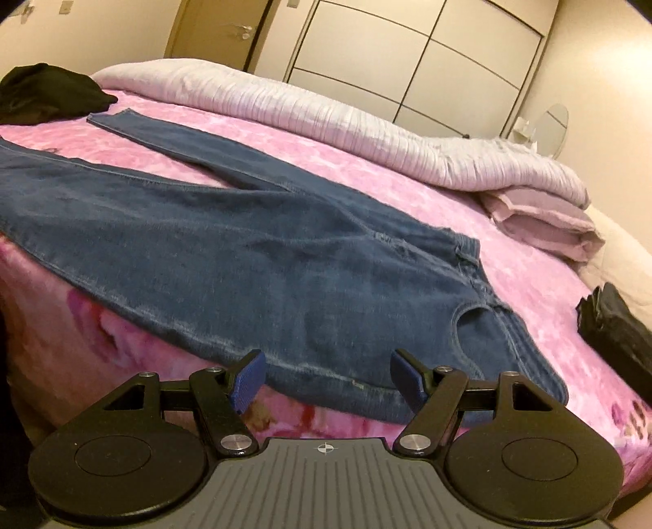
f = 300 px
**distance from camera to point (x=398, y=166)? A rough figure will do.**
89 cm

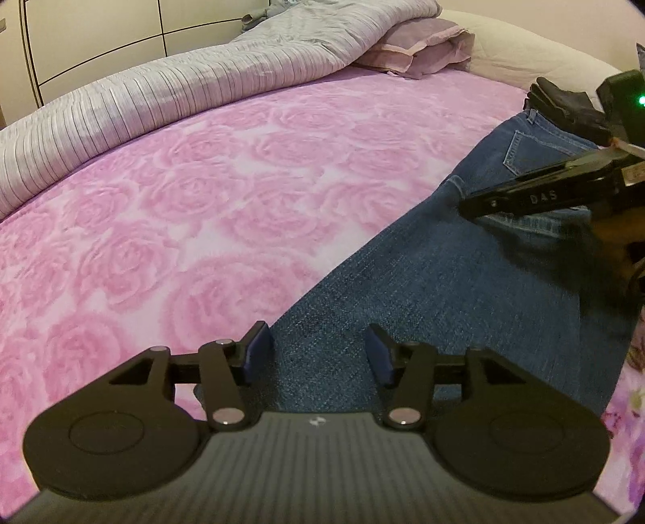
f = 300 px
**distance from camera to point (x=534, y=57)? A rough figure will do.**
69 cm

